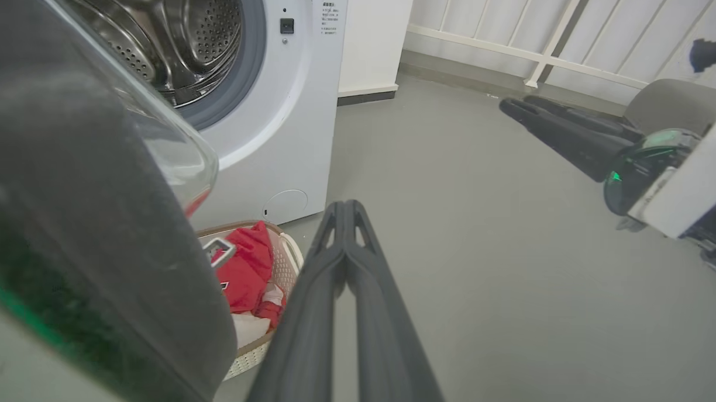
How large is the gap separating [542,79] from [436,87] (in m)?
0.71

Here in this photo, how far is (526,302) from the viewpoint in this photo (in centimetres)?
70.0

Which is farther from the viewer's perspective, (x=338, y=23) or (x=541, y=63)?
(x=541, y=63)

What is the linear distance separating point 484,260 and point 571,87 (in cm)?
157.2

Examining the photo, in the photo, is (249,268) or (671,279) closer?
(249,268)

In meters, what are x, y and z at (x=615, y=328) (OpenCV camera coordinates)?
(0.621, 0.310, 0.678)

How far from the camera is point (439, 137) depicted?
120.5 cm

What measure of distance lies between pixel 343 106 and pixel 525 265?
93.7cm

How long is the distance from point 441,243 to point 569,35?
5.148 feet

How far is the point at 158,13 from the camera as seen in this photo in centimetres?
62.9

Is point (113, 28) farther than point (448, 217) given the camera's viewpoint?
No

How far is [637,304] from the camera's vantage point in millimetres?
732

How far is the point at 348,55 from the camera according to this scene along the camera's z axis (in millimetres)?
1144

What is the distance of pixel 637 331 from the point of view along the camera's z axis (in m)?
0.68

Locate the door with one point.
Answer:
(73,191)

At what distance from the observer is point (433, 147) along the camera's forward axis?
1145mm

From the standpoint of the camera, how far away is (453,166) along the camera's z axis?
1.07 m

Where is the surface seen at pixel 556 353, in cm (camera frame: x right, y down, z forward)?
(43.2, 33.3, 62.2)
